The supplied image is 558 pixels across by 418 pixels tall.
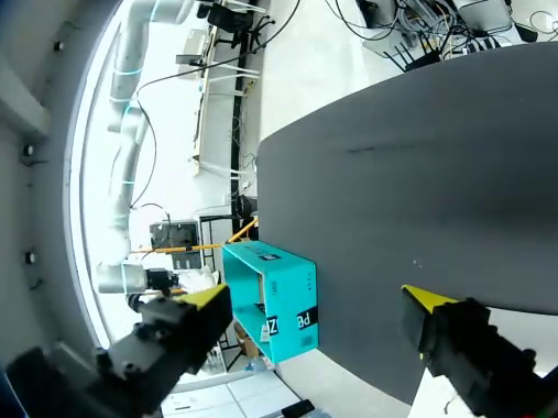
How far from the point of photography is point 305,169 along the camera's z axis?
0.63 meters

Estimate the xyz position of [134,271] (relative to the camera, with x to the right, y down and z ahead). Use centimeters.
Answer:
(-46.7, 19.3, 61.7)

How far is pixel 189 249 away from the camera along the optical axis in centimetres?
250.1

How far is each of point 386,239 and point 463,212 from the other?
163 mm

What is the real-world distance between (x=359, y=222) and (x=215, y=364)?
3482mm

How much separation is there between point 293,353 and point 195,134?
2849mm

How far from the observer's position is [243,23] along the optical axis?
2421mm

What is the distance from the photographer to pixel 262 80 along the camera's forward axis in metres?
2.74

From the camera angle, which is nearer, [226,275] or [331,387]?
[226,275]

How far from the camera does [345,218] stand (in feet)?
1.65

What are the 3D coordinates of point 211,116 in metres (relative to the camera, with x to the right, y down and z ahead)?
(-1.079, -1.425, 3.304)

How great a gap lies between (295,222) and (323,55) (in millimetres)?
1704

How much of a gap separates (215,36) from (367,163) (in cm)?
332.3

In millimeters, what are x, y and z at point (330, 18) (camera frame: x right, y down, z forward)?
(388, -1722, 1521)

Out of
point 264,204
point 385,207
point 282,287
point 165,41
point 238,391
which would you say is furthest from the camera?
point 165,41

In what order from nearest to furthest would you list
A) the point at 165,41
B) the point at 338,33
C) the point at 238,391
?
1. the point at 338,33
2. the point at 238,391
3. the point at 165,41

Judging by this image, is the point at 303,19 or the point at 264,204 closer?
the point at 264,204

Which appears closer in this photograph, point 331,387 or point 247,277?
point 247,277

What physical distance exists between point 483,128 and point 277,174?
0.63 m

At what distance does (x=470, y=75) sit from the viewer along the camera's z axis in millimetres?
218

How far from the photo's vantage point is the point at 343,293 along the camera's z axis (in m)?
0.52

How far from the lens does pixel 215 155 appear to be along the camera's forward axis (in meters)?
3.40

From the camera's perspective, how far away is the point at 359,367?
46.5 centimetres
